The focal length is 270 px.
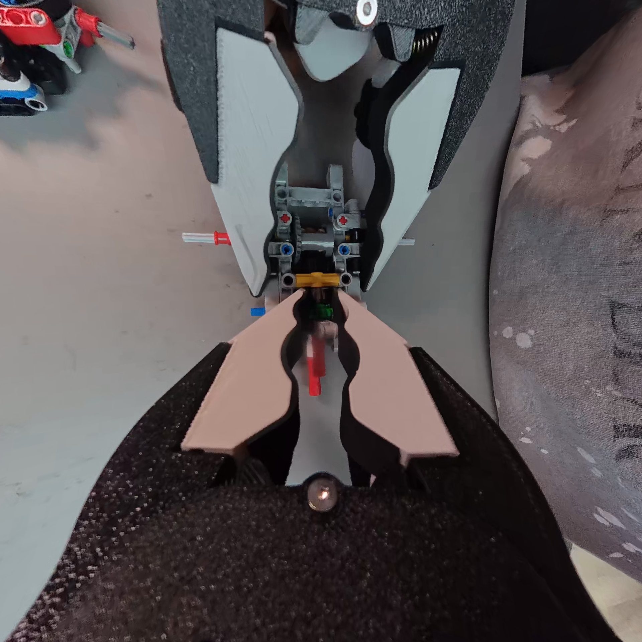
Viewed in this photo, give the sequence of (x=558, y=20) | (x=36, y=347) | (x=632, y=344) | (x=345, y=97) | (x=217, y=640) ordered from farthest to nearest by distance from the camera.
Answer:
(x=558, y=20), (x=345, y=97), (x=36, y=347), (x=632, y=344), (x=217, y=640)

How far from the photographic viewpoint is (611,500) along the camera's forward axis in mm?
154

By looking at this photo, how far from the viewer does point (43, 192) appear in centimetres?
13.9

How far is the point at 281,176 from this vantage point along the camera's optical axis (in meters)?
0.144

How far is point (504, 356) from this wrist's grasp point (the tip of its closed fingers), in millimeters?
131

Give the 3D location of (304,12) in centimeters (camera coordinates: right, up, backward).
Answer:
(-0.4, 8.2, -7.1)

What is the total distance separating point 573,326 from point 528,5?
25.4 centimetres

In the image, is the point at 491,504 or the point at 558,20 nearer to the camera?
the point at 491,504

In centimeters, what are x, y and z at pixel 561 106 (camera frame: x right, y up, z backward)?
(15.6, 13.9, -17.5)

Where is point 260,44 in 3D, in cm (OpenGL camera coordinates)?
(-1.7, 7.7, -7.5)

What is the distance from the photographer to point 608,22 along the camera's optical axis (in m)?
0.219

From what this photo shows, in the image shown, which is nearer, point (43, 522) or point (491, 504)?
point (491, 504)

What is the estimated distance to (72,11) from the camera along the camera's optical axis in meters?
0.122

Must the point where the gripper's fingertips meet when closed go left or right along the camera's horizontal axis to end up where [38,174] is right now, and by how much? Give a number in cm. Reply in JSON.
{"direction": "left", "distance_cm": 14.4}

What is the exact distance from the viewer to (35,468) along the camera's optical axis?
14.4 cm

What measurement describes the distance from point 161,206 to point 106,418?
0.401ft

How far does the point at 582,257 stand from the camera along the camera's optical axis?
135mm

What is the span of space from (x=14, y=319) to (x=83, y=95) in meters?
0.121

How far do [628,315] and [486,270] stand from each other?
0.290 feet

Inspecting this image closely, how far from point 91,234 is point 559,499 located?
339mm

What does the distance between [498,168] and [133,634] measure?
0.273 meters

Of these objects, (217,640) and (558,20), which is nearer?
(217,640)

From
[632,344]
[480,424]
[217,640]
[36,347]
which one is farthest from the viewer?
[36,347]

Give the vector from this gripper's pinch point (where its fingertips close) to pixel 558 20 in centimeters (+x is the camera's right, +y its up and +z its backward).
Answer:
(18.8, 22.3, -6.0)

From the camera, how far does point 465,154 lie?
0.192 m

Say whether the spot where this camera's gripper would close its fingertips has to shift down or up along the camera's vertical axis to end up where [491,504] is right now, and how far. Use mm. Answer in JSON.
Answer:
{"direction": "down", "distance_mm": 51}

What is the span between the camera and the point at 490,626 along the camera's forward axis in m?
0.038
